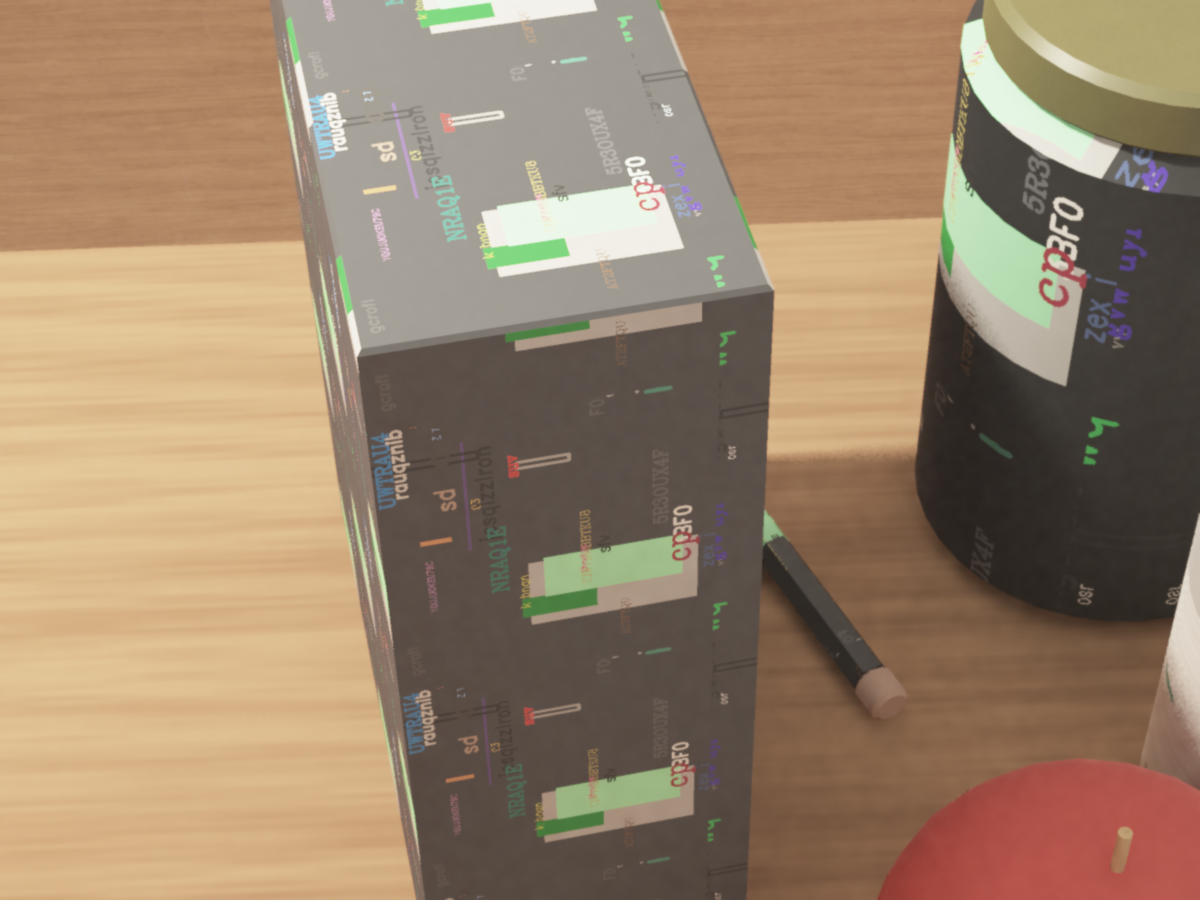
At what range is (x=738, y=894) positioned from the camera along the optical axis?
0.47 meters

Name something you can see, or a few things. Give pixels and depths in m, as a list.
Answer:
- pencil [831, 625]: 0.542 m

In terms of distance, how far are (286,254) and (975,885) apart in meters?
0.30

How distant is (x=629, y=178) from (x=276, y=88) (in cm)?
185.4

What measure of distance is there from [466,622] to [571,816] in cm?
6.1

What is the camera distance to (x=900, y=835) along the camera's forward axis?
512mm

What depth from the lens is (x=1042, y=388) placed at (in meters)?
0.50

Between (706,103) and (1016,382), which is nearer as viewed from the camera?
(1016,382)

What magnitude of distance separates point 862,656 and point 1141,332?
102 mm

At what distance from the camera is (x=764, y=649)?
548 millimetres

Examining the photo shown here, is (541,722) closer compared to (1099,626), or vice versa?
(541,722)

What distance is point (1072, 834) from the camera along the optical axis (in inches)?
16.54

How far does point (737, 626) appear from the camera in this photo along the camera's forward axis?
1.332 feet

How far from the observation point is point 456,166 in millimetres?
372

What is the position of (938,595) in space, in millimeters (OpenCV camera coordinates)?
(79, 34, 559)

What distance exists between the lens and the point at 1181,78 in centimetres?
44.7

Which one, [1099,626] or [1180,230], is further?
[1099,626]

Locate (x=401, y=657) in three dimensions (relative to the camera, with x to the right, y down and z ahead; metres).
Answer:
(-0.033, 0.034, 0.393)
